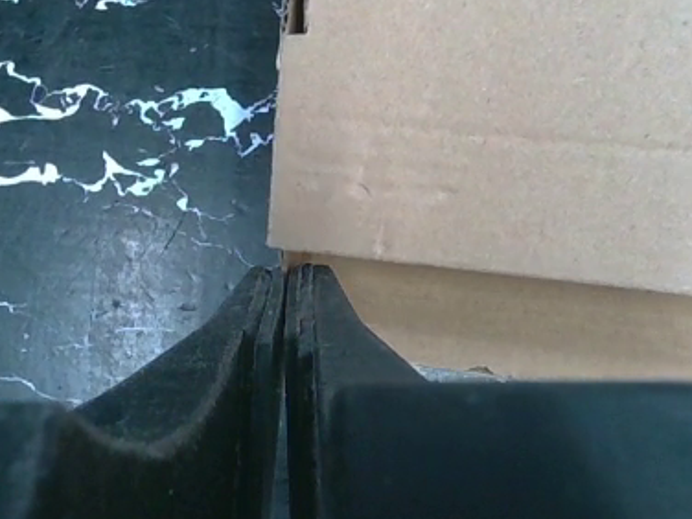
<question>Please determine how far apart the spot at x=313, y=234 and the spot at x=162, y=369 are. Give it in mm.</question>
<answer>53 mm</answer>
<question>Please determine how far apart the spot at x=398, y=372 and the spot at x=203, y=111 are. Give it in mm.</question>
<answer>146 mm</answer>
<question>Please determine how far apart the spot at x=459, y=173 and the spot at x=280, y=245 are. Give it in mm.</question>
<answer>36 mm</answer>
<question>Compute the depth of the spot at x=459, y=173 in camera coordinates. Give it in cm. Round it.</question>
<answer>13 cm</answer>
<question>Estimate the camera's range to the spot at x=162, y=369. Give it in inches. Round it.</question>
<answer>4 in</answer>
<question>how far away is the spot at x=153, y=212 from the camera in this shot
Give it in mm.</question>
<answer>212 mm</answer>
